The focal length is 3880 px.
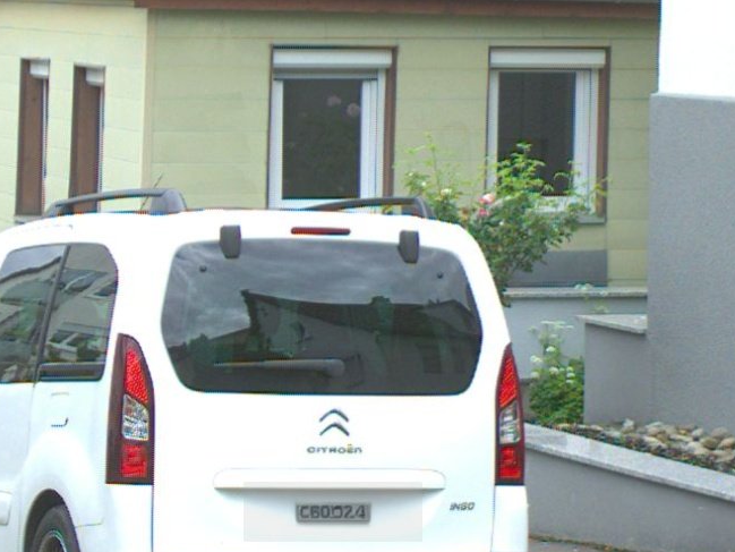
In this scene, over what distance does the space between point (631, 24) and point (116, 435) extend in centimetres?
1181

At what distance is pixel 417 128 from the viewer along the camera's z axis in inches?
1004

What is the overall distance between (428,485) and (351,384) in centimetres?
48

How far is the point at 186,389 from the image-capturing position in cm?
1418

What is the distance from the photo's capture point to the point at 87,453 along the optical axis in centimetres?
1457

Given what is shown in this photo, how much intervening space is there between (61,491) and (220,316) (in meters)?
1.12

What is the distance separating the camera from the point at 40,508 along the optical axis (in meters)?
15.1

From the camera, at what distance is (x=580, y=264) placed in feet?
71.9

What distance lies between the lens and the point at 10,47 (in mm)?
29450

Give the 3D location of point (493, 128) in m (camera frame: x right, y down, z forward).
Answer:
(0.82, -0.96, 25.56)

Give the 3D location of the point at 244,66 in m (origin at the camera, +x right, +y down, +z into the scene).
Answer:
(-0.79, -1.34, 24.94)

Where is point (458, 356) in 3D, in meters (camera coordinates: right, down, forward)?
(0.33, 0.30, 14.41)

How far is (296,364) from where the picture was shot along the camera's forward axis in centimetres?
1432

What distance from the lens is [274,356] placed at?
46.8 feet

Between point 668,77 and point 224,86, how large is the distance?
10.1 feet

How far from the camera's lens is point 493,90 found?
2552cm

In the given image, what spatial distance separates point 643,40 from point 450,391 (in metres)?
11.8
